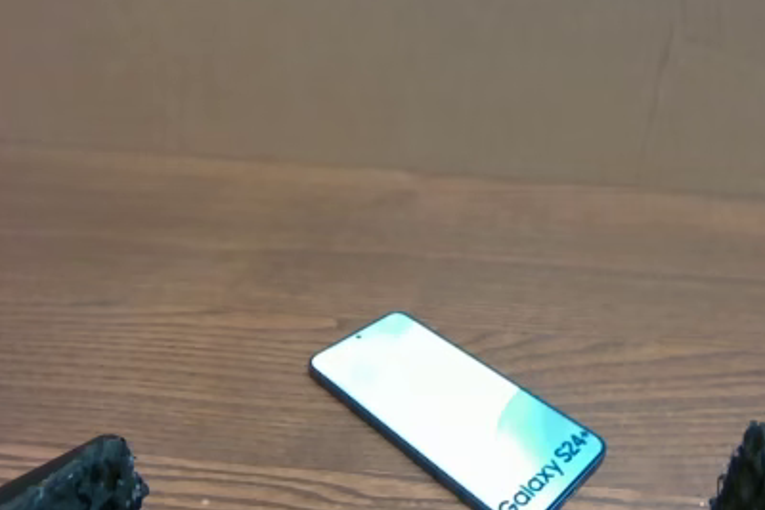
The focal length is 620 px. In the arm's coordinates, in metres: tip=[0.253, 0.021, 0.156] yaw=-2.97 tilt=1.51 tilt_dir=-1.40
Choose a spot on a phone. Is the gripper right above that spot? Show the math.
Phone: pixel (498, 444)
Spot straight below the gripper: below the image
Gap right in the image ≈ 0.040 m
Gap up in the image ≈ 0.156 m
Image right, in the arm's axes = (cos(yaw), sin(yaw)) = (cos(-2.97), sin(-2.97)) = (-0.985, -0.171)
Image up, in the arm's axes = (-sin(yaw), cos(yaw)) = (0.171, -0.985)
Move = gap right × image right + gap up × image up = 0.040 × (-0.985, -0.171) + 0.156 × (0.171, -0.985) = (-0.013, -0.161) m
Goal = tip + move = (0.253, 0.021) + (-0.013, -0.161) = (0.240, -0.140) m
Distance to move = √((-0.013)² + (-0.161)²) = 0.162 m
Lined up (within 0.02 m)? 0.162 ≥ 0.02, so no
